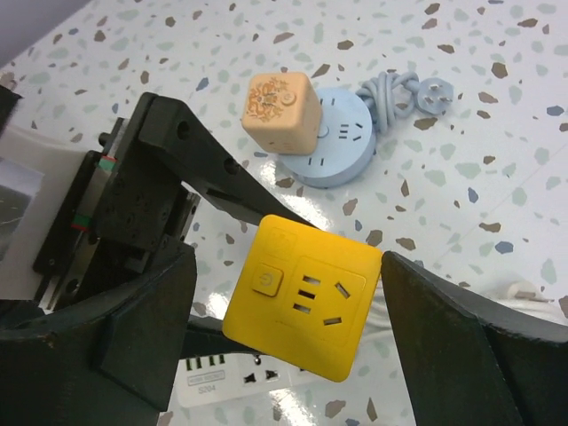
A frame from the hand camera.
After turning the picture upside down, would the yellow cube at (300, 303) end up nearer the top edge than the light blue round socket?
yes
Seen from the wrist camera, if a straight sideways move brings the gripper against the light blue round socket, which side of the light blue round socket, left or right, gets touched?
left
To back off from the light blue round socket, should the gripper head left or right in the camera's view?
left
